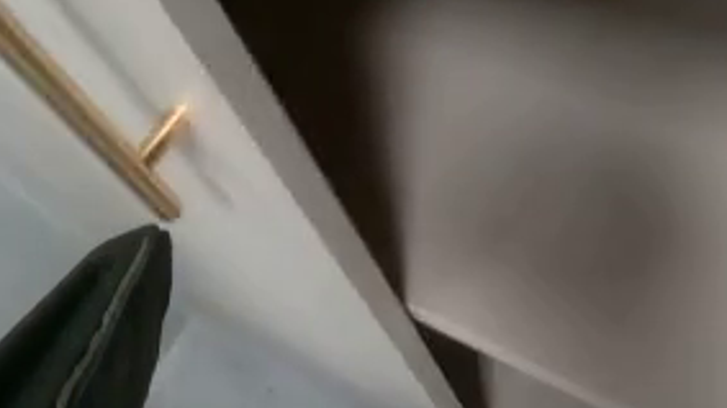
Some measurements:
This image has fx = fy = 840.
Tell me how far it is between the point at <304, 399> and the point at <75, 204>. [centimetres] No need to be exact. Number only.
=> 34
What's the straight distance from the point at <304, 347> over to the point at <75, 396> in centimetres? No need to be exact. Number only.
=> 53
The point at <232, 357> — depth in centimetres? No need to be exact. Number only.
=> 91
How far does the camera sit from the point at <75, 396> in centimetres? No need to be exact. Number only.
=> 10
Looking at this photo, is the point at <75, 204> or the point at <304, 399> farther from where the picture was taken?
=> point at <304, 399>
